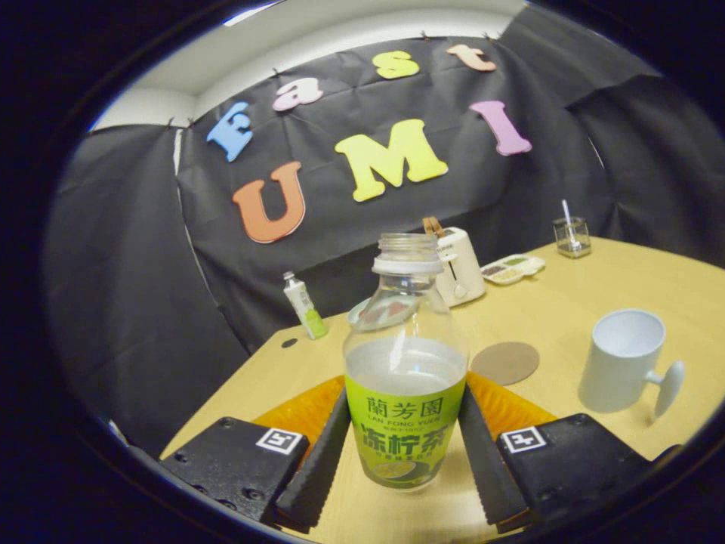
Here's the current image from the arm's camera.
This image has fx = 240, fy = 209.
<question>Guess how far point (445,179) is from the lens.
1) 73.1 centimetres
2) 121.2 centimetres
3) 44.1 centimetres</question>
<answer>1</answer>
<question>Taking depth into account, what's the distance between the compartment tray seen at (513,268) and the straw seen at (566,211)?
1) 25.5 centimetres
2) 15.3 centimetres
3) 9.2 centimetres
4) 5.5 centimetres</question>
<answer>1</answer>
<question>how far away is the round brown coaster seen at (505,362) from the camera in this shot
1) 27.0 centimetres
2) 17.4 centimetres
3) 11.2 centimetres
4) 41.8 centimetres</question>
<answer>1</answer>
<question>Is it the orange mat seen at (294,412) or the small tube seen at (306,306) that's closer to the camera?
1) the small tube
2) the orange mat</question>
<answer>2</answer>
